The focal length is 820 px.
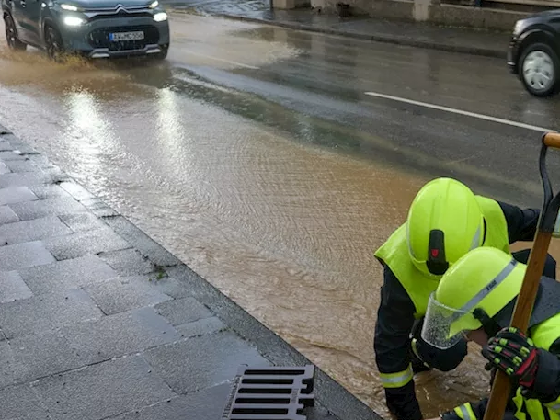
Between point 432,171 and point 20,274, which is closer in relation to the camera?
point 20,274

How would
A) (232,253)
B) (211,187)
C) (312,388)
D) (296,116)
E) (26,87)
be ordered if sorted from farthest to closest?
1. (26,87)
2. (296,116)
3. (211,187)
4. (232,253)
5. (312,388)

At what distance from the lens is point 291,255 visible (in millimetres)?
5799

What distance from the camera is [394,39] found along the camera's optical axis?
17466 millimetres

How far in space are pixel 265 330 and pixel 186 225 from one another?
2144mm

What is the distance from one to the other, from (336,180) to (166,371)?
11.9ft

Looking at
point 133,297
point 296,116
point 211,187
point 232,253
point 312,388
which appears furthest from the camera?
point 296,116

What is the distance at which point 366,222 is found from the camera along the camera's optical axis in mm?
6335

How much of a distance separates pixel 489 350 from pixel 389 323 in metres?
1.21

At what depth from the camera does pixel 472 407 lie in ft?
9.33

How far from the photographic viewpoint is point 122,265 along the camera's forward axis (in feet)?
18.1

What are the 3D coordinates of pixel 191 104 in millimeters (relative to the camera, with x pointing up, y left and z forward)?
(1401, 1152, 11110)

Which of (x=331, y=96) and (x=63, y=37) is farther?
(x=63, y=37)

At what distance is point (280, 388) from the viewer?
3720 mm

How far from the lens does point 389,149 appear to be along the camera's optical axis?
839 cm

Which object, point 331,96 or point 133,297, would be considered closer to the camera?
point 133,297

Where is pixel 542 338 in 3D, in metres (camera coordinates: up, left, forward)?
(-0.37, -0.75, 2.27)

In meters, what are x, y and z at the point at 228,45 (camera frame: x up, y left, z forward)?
(3.43, 1.05, 17.40)

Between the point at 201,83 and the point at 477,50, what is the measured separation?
572 cm

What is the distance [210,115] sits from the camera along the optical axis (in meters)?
10.4

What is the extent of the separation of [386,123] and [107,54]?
607cm

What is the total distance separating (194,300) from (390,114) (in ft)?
18.8

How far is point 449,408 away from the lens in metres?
3.86
